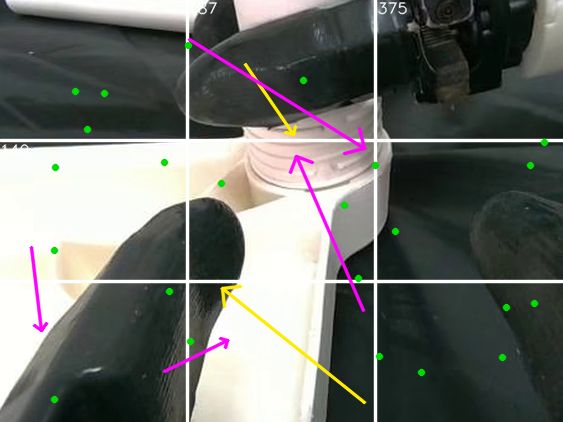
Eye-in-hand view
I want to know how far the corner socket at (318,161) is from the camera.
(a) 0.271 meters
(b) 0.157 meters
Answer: b
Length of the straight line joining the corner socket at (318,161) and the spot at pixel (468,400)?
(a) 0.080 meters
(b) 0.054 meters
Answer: a
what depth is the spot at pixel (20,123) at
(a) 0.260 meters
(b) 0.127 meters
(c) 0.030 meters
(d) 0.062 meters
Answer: a
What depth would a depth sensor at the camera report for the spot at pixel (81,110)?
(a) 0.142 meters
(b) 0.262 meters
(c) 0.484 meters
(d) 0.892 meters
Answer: b
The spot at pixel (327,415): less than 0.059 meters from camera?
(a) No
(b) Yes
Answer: a
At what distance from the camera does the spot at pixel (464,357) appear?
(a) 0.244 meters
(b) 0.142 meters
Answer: b
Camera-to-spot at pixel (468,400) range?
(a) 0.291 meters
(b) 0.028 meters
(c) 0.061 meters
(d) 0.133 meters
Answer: d
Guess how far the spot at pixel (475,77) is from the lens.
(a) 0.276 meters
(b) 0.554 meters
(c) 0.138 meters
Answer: c
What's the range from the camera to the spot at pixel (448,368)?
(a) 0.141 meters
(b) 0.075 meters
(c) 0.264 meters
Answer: a
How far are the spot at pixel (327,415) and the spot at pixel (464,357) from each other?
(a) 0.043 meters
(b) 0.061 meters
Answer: a
